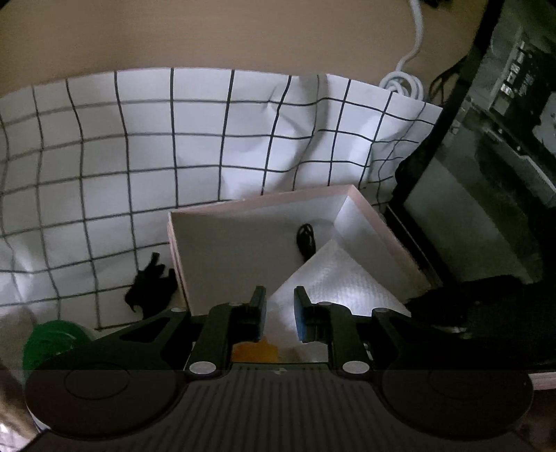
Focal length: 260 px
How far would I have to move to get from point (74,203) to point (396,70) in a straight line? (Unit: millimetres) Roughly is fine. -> 362
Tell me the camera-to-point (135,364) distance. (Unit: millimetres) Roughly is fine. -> 54
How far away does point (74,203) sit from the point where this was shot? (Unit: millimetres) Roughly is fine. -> 184
